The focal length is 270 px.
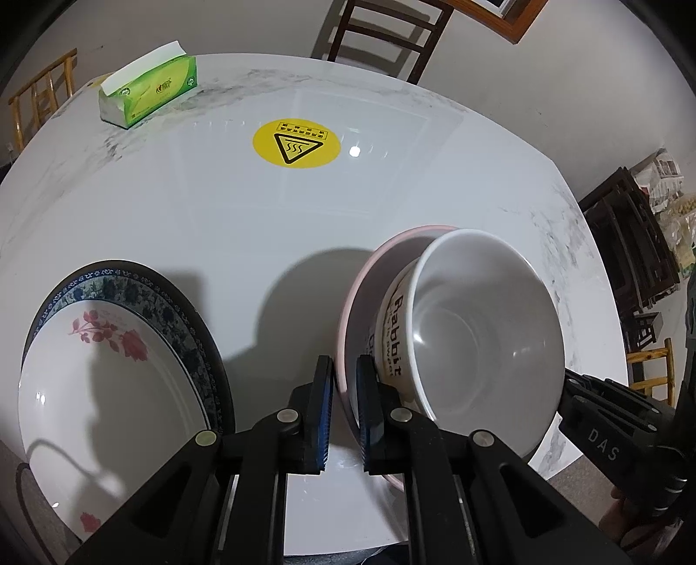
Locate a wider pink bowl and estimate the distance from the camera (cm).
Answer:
(366, 304), 13.7 cm

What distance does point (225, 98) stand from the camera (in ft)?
0.872

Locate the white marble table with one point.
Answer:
(217,217)

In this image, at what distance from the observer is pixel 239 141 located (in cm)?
23.9

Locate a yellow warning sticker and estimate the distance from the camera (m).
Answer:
[296,143], 0.256 m

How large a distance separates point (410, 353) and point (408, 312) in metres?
0.015

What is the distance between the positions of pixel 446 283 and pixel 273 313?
0.117m

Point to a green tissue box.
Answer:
(148,91)

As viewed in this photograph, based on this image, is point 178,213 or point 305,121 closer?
point 178,213

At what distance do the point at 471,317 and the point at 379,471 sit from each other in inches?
5.02

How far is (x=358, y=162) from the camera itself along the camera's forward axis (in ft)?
0.877

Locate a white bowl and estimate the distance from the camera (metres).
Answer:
(478,330), 0.163 metres

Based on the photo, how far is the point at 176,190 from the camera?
0.198 meters

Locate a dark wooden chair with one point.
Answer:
[387, 35]

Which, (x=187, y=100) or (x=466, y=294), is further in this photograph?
(x=187, y=100)

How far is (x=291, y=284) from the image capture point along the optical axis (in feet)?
0.642

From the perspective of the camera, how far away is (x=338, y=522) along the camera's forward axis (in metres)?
0.138

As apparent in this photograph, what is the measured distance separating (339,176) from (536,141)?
61.13 inches

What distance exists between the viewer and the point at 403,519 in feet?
0.485

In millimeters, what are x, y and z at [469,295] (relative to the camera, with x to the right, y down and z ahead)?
(77, 0, 157)

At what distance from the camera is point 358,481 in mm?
154

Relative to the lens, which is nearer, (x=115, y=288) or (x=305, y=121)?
(x=115, y=288)

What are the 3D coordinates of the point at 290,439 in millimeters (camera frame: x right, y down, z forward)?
(-17, 44, 71)
